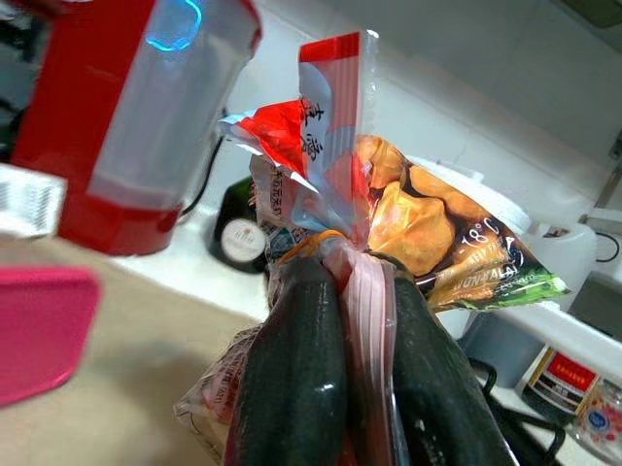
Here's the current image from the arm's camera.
Query: For this photo, is the spot at x=411, y=68 or the spot at x=88, y=167 closer to the camera?
Result: the spot at x=88, y=167
Query: For this photo, is the spot at x=37, y=423 or the spot at x=181, y=67 closer to the camera?
Result: the spot at x=37, y=423
Query: For this photo, is the spot at x=224, y=265 or the spot at x=35, y=404 closer to the camera?
Result: the spot at x=35, y=404
Query: Distance, the spot at x=88, y=167 to the spot at x=411, y=68? I need it in centimeters.
Result: 49.4 centimetres
Query: Could you tell me how far apart the spot at x=612, y=254 and the spot at x=35, y=404 really are? I need it in centimeters.
Result: 79.3 centimetres
Query: I want to know how far the spot at x=612, y=254 is from the camera. I need it in centimeters.
Result: 65.1 centimetres
Query: Distance from the spot at x=37, y=423 to the spot at x=224, y=265? I need it in centimeters.
Result: 34.1 centimetres
